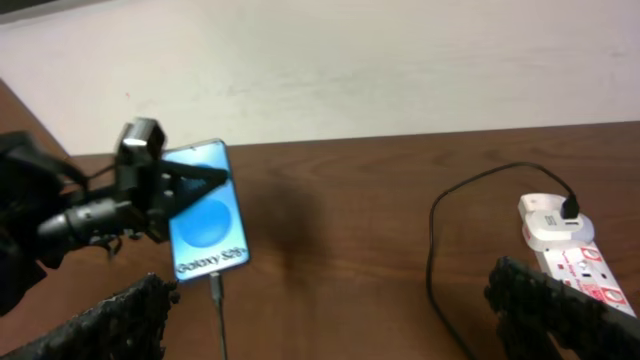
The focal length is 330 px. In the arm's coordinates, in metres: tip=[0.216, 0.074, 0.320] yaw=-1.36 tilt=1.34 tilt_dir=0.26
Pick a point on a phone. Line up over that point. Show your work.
Phone: at (210, 249)
Going straight down, the gripper lands: below the picture
Error right in the picture ~ -0.143 m
Error up in the picture ~ 0.160 m
Picture right, in the arm's axes = (cos(yaw), sin(yaw)) = (cos(-1.36), sin(-1.36)) = (0.209, -0.978)
Picture up, in the arm's axes = (-sin(yaw), cos(yaw)) = (0.978, 0.209)
Move = error right * picture right + error up * picture up = -0.143 * (0.209, -0.978) + 0.160 * (0.978, 0.209) = (0.127, 0.173) m
Goal = tip + move = (0.216, 0.074) + (0.127, 0.173) = (0.343, 0.247) m
Distance to move = sqrt(0.127**2 + 0.173**2) = 0.215 m
Lined up before the move (within 0.02 m)? 0.215 >= 0.02, so no
